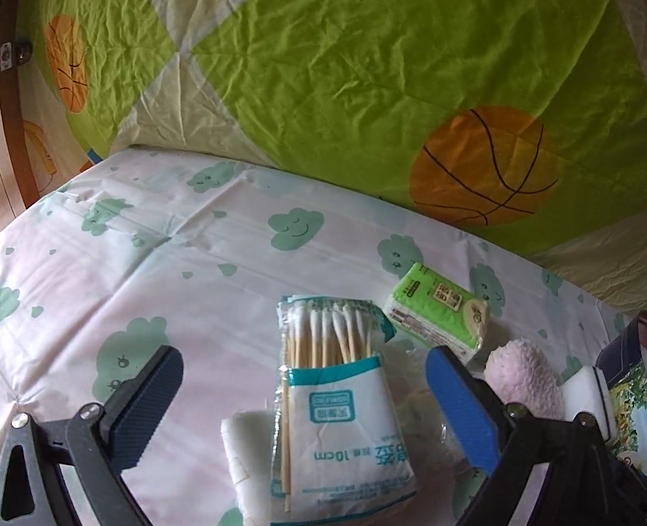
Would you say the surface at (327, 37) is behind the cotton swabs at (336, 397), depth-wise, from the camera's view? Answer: Yes
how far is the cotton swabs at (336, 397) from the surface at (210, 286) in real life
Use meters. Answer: 0.117
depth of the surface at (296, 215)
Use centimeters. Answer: 26.8
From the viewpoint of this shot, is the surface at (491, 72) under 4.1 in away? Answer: No
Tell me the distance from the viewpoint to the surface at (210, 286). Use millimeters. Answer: 183
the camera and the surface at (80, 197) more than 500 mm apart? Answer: No
